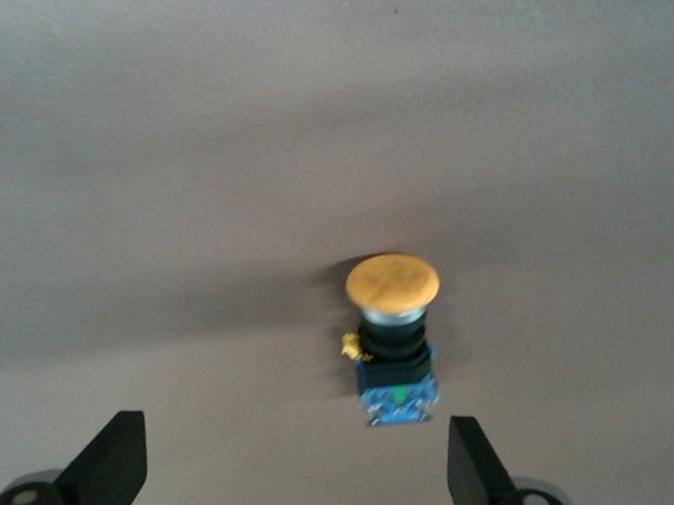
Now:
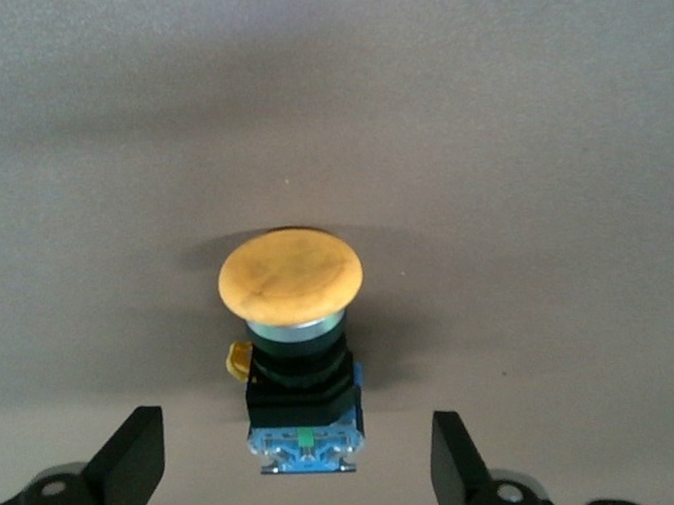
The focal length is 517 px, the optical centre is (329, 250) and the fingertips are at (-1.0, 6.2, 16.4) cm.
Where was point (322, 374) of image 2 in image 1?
[412, 348]
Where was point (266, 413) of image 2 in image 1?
[373, 378]
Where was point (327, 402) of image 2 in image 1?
[414, 368]
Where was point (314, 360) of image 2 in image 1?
[407, 339]
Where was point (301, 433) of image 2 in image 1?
[396, 392]
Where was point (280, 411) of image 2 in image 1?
[383, 376]
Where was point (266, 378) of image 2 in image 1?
[374, 353]
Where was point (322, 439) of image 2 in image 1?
[409, 396]
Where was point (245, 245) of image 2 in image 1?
[360, 265]
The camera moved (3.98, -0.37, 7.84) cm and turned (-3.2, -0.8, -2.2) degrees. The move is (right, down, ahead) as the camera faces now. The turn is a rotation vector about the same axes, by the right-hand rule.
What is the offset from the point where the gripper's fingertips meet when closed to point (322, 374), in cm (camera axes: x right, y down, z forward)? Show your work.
Same point in image 1: (412, 348)
Lens distortion: small
Corrected for the turn = (412, 348) rotated by (3.2, 0.8, 2.2) degrees = (415, 322)
Parallax in x = 415 - 322 = 93 px
Pixels from centre = 415 - 329 = 86 px
Depth = (focal length * move right - pixels from centre * move ahead) / parallax = (517 * 3.98 - 86 * 7.84) / 93 = (2057.66 - 674.24) / 93 = 1383.42 / 93 = 14.9 cm
Right of the camera = (x - centre x) * depth / focal length = (322 - 329) * 14.9 / 517 = -0.2 cm
Down from the camera = (y - centre y) * depth / focal length = (374 - 250) * 14.9 / 517 = 3.6 cm
From the fingertips = (right, down, depth) - fingertips = (-0.2, 3.6, 14.9) - (-1.0, 6.2, 16.4) = (0.8, -2.6, -1.5) cm
Would closing now pinch that exact spot? no
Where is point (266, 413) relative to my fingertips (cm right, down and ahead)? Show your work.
Same point in image 1: (373, 378)
Lens distortion: small
Corrected for the turn = (373, 378) rotated by (3.2, 0.8, 2.2) degrees = (375, 350)
Parallax in x = 375 - 266 = 109 px
Pixels from centre = 375 - 329 = 46 px
Depth = (focal length * move right - pixels from centre * move ahead) / parallax = (517 * 3.98 - 46 * 7.84) / 109 = (2057.66 - 360.64) / 109 = 1697.02 / 109 = 15.6 cm
Right of the camera = (x - centre x) * depth / focal length = (266 - 329) * 15.6 / 517 = -1.9 cm
Down from the camera = (y - centre y) * depth / focal length = (413 - 250) * 15.6 / 517 = 4.9 cm
From the fingertips = (right, down, depth) - fingertips = (-1.9, 4.9, 15.6) - (-1.0, 6.2, 16.4) = (-0.9, -1.3, -0.8) cm
Would closing now pinch that exact spot? maybe
